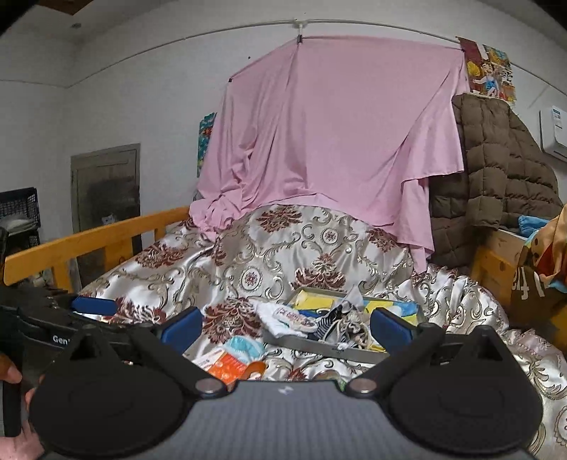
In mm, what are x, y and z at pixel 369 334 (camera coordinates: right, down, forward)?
(161, 172, 474)

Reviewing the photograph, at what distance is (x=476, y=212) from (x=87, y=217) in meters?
2.46

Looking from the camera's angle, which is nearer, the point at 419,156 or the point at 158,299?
the point at 158,299

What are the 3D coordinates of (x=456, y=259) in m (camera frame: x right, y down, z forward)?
(0.570, 0.046, 0.753)

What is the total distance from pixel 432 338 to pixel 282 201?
0.99 meters

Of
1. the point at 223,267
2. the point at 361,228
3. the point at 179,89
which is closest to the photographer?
the point at 223,267

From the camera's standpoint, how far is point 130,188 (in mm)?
1546

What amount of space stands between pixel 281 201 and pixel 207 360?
0.76 m

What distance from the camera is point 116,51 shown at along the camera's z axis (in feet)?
4.38

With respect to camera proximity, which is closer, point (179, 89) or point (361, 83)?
point (361, 83)

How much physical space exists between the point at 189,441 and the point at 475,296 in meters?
0.69

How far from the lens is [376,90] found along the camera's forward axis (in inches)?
41.71

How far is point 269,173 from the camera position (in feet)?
4.07

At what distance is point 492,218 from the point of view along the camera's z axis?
0.58 meters

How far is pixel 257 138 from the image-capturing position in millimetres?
1245

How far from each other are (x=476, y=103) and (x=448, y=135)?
0.646 feet

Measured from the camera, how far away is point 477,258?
69.1 cm

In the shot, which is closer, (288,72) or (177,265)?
(177,265)

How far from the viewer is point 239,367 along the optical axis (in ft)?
1.33

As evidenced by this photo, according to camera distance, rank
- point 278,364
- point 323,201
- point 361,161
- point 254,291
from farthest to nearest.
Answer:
1. point 361,161
2. point 323,201
3. point 254,291
4. point 278,364

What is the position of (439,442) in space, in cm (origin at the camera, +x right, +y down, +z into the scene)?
(2.9, 3.7, 3.2)

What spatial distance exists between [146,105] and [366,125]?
137.7 centimetres

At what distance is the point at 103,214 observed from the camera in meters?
1.66
